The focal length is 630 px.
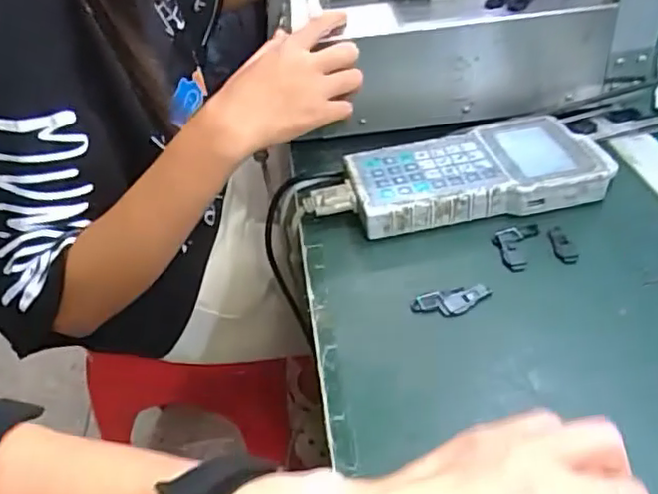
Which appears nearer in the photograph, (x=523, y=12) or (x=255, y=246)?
(x=523, y=12)

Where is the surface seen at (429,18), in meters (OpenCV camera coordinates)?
(0.091, -0.209, 0.575)

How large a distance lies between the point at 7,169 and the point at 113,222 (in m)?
0.10

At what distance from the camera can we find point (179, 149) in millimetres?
499

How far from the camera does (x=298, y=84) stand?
51.9 centimetres

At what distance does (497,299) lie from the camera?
0.45 metres

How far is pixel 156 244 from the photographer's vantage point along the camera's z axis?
0.55 metres

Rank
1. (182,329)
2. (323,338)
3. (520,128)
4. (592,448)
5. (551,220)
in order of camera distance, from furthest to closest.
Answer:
1. (182,329)
2. (520,128)
3. (551,220)
4. (323,338)
5. (592,448)

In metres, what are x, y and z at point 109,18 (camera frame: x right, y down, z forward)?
(-0.200, -0.209, 0.574)

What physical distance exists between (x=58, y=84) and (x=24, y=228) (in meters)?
0.13

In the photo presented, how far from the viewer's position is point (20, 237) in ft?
1.75

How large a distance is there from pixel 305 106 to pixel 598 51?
0.28 meters

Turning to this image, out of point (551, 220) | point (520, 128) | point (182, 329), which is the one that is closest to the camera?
point (551, 220)

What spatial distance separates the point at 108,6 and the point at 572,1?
41.5cm

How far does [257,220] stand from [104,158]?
0.26 metres

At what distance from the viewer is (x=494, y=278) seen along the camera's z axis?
461 millimetres

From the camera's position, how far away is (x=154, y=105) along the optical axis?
0.63 meters

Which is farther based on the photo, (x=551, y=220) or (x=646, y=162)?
(x=646, y=162)

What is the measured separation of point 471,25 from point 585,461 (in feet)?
1.35

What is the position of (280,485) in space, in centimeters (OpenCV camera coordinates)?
(-2.0, 9.8, 25.8)

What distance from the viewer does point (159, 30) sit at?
0.79 metres

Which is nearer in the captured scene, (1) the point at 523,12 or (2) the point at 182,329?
(1) the point at 523,12

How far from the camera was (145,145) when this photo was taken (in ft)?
2.02
